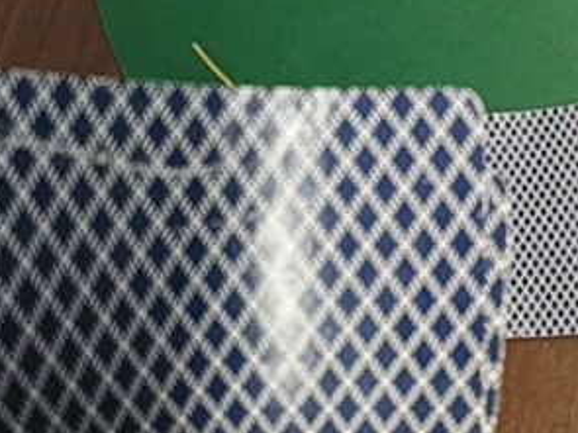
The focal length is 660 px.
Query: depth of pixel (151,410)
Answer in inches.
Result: 2.5 in
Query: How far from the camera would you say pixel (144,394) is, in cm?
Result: 6.3 cm
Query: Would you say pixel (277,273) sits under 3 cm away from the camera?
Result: nope
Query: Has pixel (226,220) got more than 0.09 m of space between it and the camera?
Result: nope
